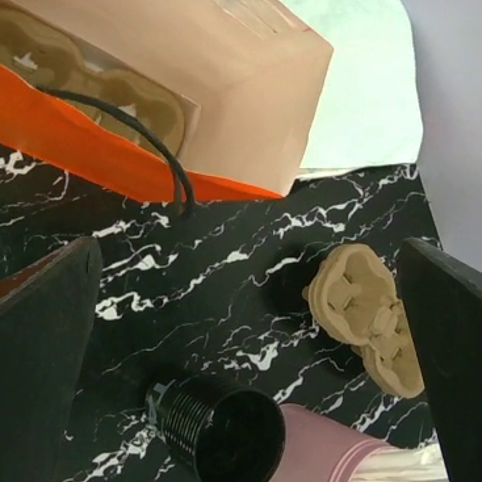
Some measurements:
Would you say the black cup at (223,428) is less than 910 mm from the gripper's fingertips? (Y/N)
=> Y.
Is the pink cup at (325,452) leftward or rightward of the gripper? Use a full sentence.
=> Relative to the gripper, the pink cup at (325,452) is on the right.
